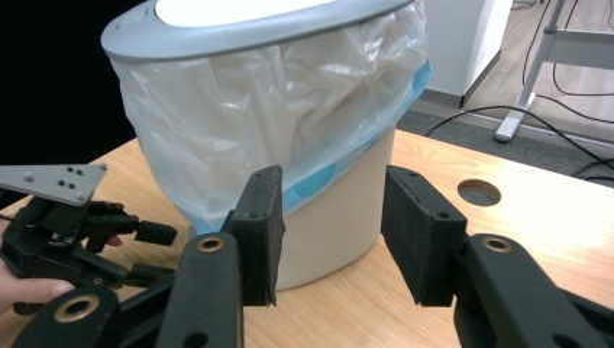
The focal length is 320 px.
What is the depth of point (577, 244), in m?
0.320
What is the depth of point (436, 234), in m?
0.073
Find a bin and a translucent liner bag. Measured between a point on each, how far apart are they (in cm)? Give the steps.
Bin: pixel (267, 83), depth ≈ 16.5 cm
Translucent liner bag: pixel (290, 105), depth ≈ 17.5 cm
Offset in the image plane ≈ 1.5 cm
Depth offset = 17.5 - 16.5 = 1.0 cm
Total distance = sqrt(offset in the image plane^2 + depth offset^2) = sqrt(1.5^2 + 1.0^2) = 1.8 cm
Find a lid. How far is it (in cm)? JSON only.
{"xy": [170, 29], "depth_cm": 16.6}
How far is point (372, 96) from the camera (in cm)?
19.8
